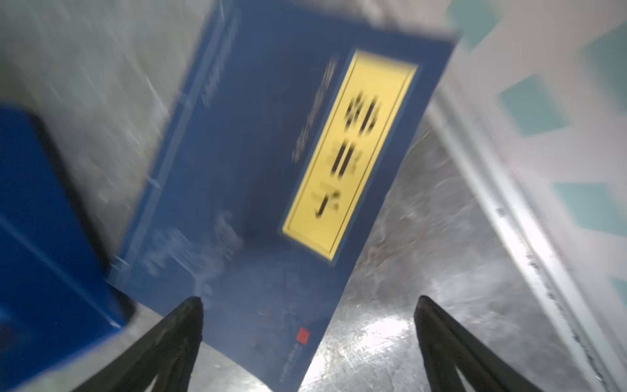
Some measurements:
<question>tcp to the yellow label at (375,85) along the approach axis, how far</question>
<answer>Roughly 5.4 cm</answer>
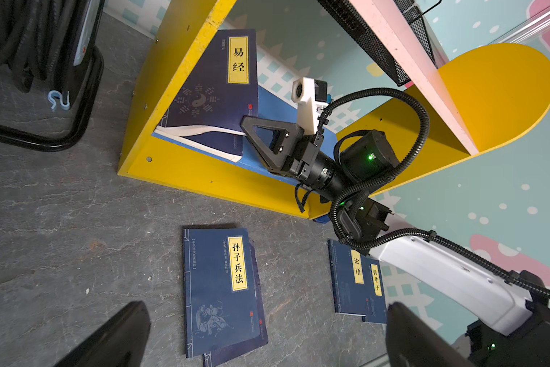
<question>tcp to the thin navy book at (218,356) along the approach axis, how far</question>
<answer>Roughly 16.8 cm</answer>
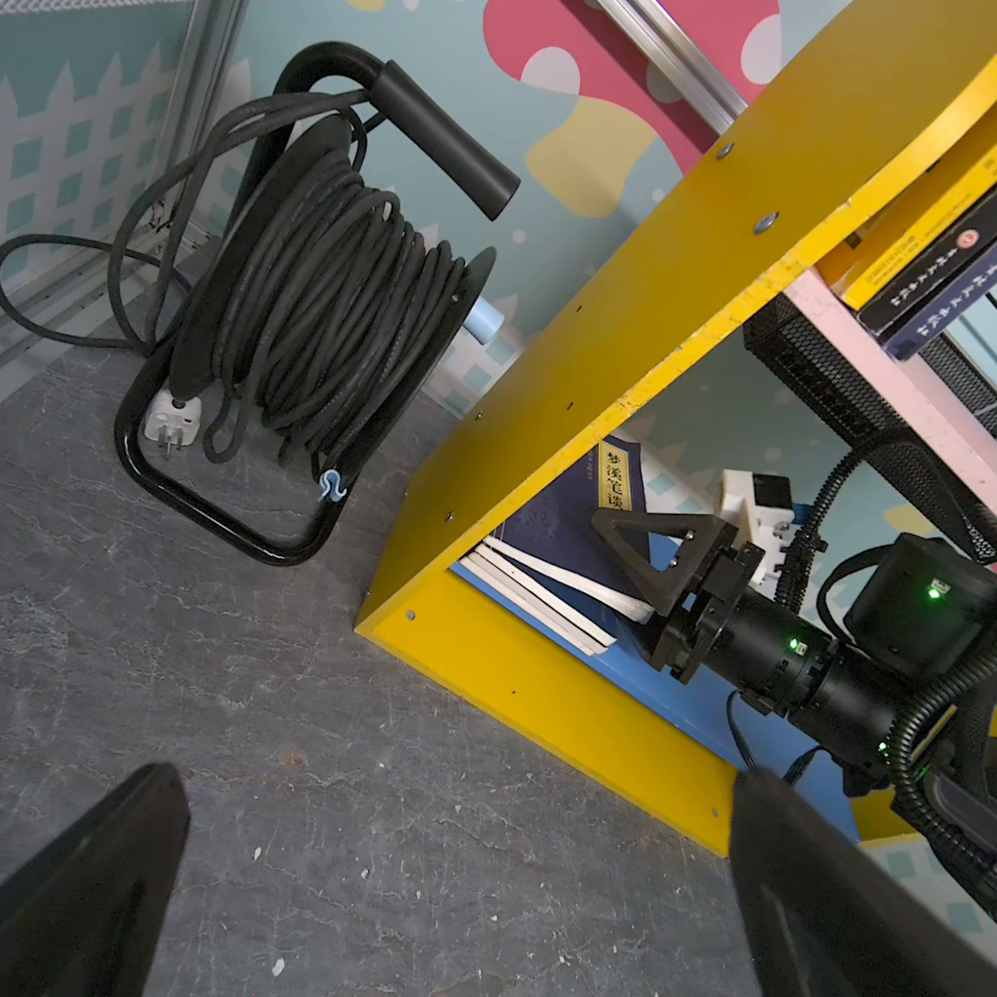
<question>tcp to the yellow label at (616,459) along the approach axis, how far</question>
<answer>Roughly 37.5 cm</answer>
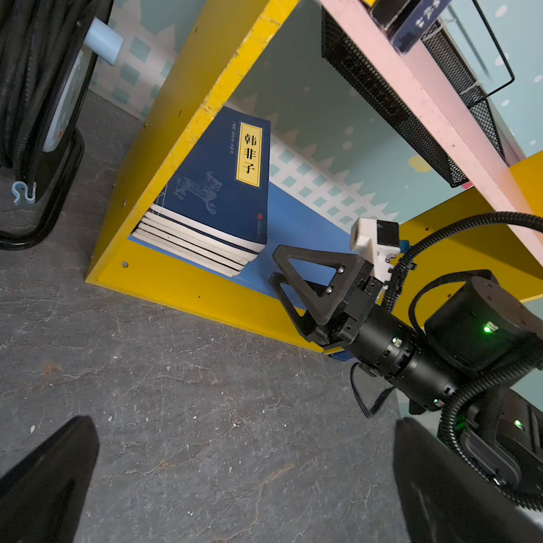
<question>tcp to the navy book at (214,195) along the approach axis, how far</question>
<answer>Roughly 26.9 cm</answer>
